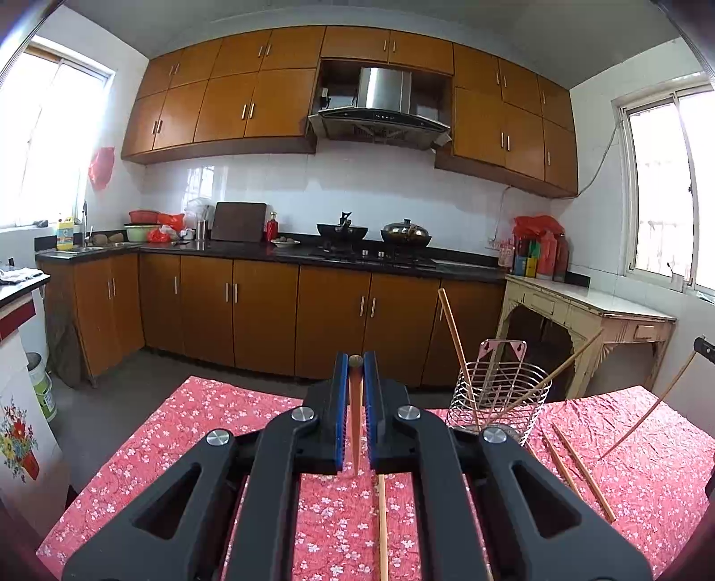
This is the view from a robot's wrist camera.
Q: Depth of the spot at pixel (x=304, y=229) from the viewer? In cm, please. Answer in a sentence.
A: In camera coordinates, the spot at pixel (x=304, y=229) has a depth of 192.8 cm.
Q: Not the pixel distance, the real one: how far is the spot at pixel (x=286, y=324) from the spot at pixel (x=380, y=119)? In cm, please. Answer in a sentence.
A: The spot at pixel (x=286, y=324) and the spot at pixel (x=380, y=119) sit about 129.4 cm from each other.
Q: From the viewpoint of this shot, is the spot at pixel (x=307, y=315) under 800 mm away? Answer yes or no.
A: No.
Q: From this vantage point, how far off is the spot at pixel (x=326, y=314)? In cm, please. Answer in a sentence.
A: The spot at pixel (x=326, y=314) is at a depth of 146.5 cm.
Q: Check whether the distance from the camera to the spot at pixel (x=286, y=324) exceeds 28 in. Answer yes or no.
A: Yes.
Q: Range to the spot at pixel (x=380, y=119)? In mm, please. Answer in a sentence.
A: The estimated depth of the spot at pixel (x=380, y=119) from the camera is 1374 mm.
